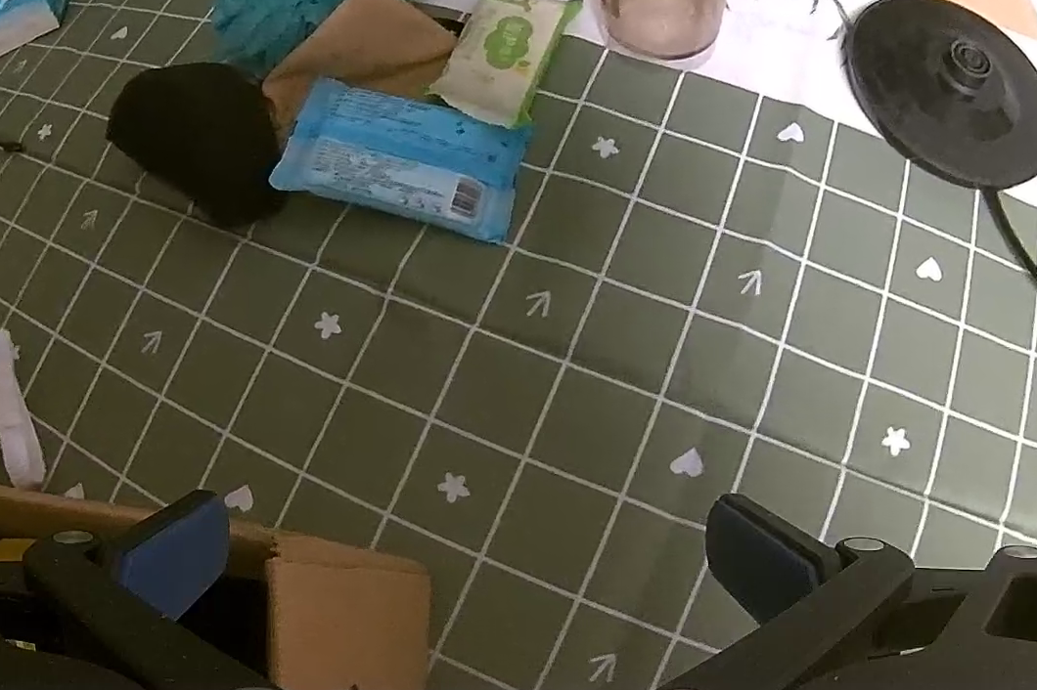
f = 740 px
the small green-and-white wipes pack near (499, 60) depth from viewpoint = 0.38 m.
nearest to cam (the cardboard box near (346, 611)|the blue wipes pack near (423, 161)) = The cardboard box.
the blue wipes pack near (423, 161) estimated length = 0.12 m.
